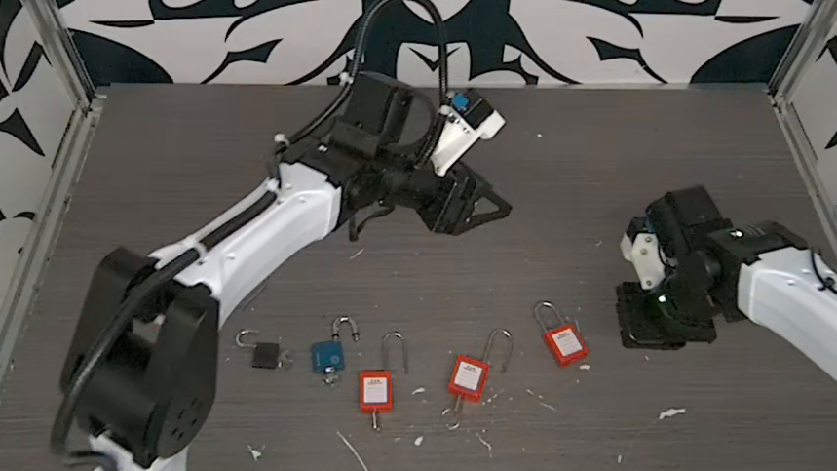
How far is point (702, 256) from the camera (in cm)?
65.1
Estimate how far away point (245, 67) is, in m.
1.26
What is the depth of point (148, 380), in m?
0.50
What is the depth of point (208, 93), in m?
1.28
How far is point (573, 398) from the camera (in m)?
0.91
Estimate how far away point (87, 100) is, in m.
1.27
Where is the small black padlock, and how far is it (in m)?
(261, 354), 0.940 m
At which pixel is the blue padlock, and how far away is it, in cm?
(331, 355), 92.7 cm
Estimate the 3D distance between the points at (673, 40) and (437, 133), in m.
0.65
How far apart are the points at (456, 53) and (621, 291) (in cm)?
55.9
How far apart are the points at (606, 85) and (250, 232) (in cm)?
86.5
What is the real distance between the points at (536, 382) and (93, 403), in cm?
56.6
